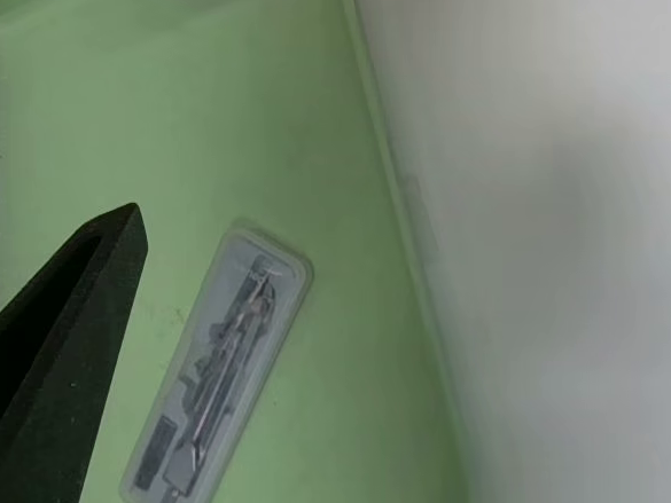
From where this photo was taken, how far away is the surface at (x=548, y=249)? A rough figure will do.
24 centimeters
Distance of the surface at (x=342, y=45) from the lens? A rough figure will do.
27 centimeters
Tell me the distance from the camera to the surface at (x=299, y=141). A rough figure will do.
28 centimeters
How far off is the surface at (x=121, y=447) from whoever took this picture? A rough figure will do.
32 centimeters
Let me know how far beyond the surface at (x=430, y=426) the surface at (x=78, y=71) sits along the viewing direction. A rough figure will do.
6 centimeters
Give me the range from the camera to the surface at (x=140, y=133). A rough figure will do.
31 centimeters
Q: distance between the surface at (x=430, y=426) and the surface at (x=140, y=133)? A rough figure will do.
17 centimeters
